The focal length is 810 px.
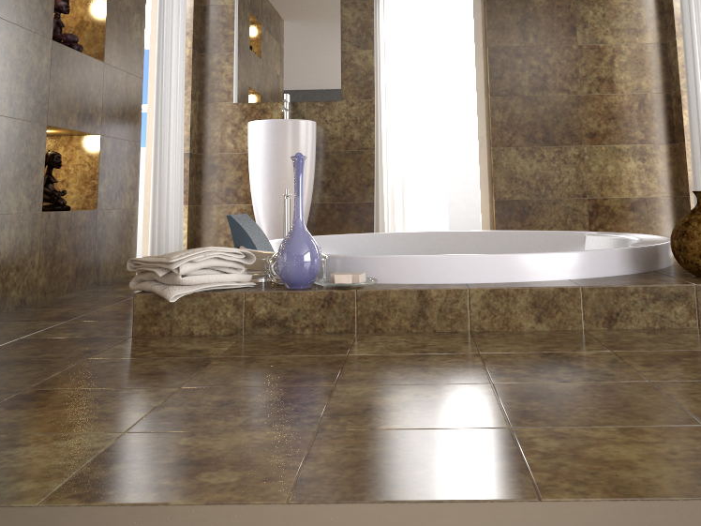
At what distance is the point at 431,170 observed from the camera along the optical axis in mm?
5602

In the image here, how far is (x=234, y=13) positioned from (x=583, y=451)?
4.91 meters

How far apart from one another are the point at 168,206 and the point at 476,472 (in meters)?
3.91

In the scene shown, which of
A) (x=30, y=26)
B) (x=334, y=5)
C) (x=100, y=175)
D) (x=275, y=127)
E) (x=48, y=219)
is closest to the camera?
(x=30, y=26)

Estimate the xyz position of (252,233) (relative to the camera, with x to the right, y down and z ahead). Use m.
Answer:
(-0.41, -0.12, 3.52)

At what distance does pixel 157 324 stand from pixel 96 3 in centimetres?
210

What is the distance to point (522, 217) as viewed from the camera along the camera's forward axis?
5.62 metres

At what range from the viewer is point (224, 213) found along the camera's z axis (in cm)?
578

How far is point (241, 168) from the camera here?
574cm

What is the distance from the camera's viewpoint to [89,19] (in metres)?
3.94

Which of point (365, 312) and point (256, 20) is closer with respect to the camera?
point (365, 312)

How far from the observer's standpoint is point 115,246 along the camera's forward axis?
429cm

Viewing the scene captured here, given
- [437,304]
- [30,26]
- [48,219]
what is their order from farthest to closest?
[48,219] > [30,26] > [437,304]

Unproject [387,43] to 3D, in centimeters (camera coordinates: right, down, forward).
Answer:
(25, -151, 555)

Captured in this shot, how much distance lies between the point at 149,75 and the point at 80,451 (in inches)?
175

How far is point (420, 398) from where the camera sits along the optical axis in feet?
5.68

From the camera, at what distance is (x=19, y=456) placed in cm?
144

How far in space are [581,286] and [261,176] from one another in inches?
125

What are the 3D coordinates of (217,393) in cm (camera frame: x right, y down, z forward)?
(-27, 26, 182)

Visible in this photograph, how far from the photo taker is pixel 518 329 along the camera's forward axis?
8.17 ft

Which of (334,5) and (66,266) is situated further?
(334,5)

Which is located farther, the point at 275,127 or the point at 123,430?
the point at 275,127

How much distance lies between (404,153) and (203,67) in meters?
1.56
